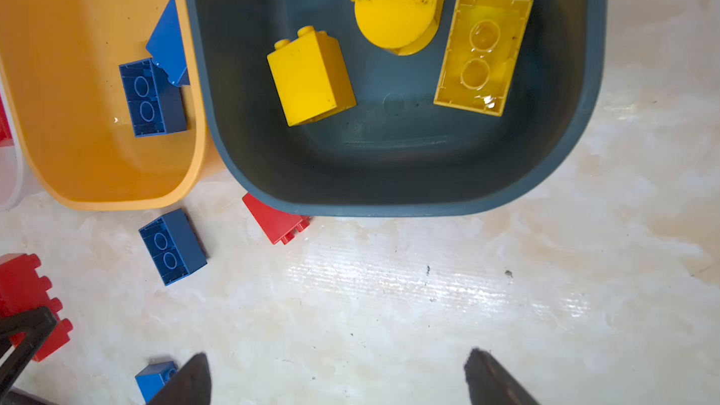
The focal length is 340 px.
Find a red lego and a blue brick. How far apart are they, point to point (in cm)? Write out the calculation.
Red lego: pixel (14, 287), depth ≈ 21.3 cm
Blue brick: pixel (155, 102), depth ≈ 24.1 cm
Offset across the image ≈ 13.7 cm
Depth offset = 24.1 - 21.3 = 2.8 cm
Straight-line distance = √(offset across the image² + depth offset²) = √(13.7² + 2.8²) = 14.0 cm
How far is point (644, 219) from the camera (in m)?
0.167
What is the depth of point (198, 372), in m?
0.087
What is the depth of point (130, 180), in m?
0.256
